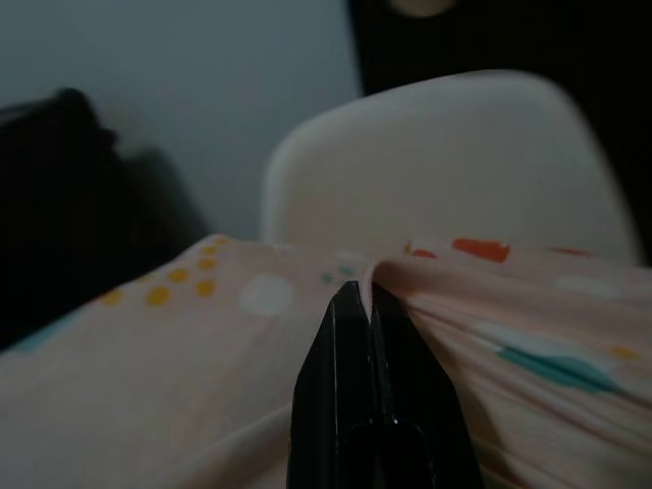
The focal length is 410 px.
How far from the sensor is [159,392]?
0.333ft

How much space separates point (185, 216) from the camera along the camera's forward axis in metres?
0.89

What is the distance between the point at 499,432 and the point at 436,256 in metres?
0.07

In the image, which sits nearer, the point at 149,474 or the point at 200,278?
the point at 149,474

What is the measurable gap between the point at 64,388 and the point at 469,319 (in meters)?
0.10

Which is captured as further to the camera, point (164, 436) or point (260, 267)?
point (260, 267)

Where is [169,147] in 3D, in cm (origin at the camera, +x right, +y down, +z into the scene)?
(-31.1, -18.4, 81.9)

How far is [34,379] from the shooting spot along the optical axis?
104mm

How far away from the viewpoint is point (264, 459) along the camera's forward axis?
0.262 feet

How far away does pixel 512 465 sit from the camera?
0.08m

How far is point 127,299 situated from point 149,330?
0.68 inches

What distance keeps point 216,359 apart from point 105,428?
1.13 inches

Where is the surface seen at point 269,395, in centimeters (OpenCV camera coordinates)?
(-1.3, 3.5, 9.3)

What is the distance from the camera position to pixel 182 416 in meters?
0.10

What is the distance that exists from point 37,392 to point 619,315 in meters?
0.15

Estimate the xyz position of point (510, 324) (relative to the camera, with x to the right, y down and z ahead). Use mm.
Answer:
(48, 22, 107)

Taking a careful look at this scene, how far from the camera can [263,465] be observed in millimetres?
80

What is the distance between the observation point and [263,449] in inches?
3.18

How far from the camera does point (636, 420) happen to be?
0.08 m

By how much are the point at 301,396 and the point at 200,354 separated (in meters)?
0.05

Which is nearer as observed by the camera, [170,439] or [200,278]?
[170,439]
